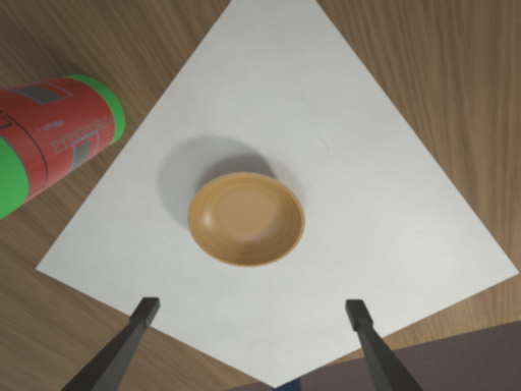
The sideways and vertical offset from the gripper's axis to the bowl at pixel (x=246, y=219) is 0.011 m left and 0.001 m up.
From the fingertips, the distance to the spot at pixel (x=286, y=379) comes to 0.351 m.
Right now, the spot at pixel (x=108, y=155) is 0.171 m from the gripper tips.
The spot at pixel (x=302, y=46) lies to the gripper's right.
The fingertips would draw level with the bowl after a forward move of 0.109 m.
